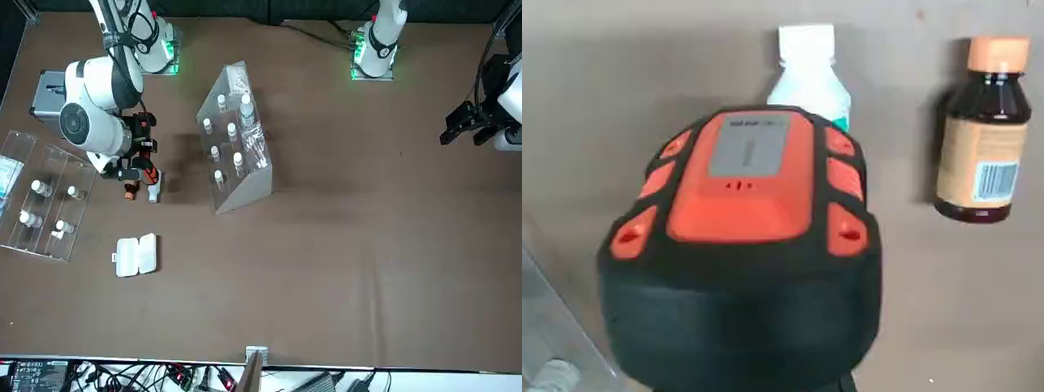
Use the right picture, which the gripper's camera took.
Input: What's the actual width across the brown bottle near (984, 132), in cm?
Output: 4.0 cm.
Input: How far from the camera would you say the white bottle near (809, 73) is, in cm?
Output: 22.7 cm.
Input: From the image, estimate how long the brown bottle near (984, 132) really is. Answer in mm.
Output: 97 mm.
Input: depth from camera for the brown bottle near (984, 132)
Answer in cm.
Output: 23.5 cm.
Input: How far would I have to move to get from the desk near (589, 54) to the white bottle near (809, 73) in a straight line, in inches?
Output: 5.1 in.
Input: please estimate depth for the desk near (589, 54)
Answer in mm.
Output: 256 mm.
